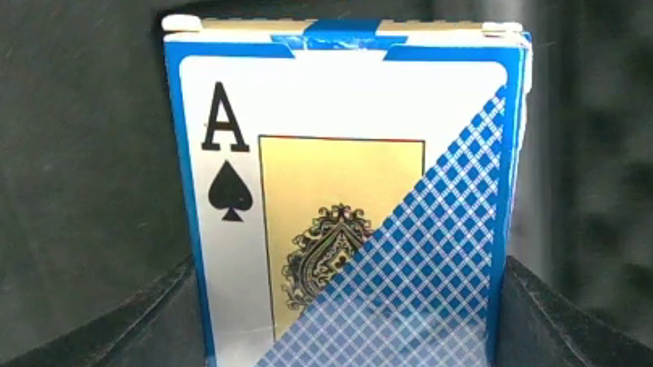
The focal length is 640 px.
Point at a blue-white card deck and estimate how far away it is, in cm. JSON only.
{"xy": [349, 147], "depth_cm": 11.7}
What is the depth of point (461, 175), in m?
0.12
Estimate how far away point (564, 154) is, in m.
0.18
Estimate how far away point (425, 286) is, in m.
0.13
